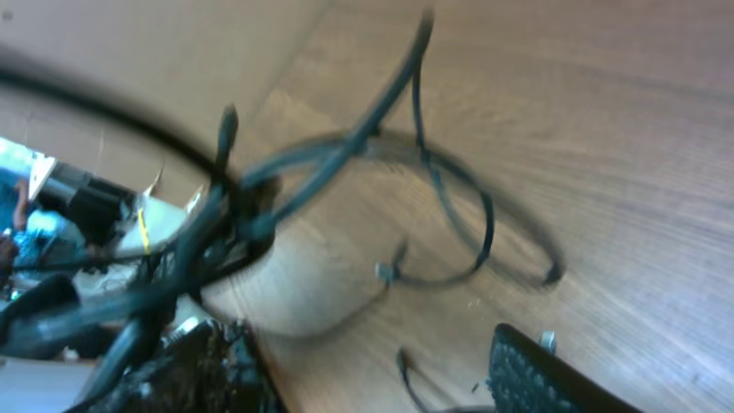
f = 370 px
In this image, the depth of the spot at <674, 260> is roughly 32 centimetres.
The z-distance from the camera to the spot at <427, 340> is 43 centimetres.
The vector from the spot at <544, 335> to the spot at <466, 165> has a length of 22 centimetres.
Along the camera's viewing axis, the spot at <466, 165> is 49 centimetres out.
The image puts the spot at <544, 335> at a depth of 36 centimetres.
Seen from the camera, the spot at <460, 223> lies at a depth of 46 centimetres.
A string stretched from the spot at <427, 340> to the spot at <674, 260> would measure 25 centimetres.
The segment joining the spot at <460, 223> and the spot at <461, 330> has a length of 13 centimetres.
